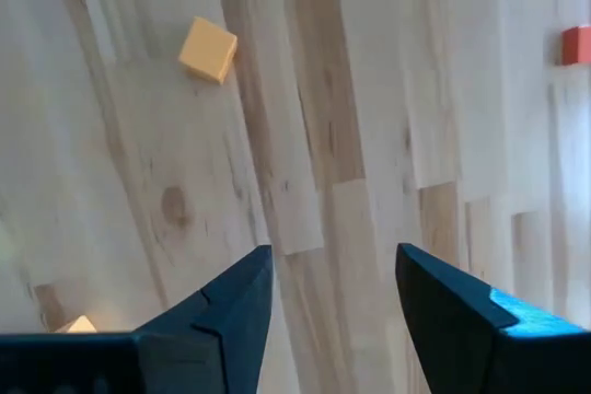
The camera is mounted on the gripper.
left or right: which way must the pale orange cube at pixel (x=208, y=49) be moved to line up with the gripper? Right.
Quick check: if the gripper pushes 10 cm straight ahead, do the fingertips stop short of the pale orange cube at pixel (x=208, y=49)? Yes.
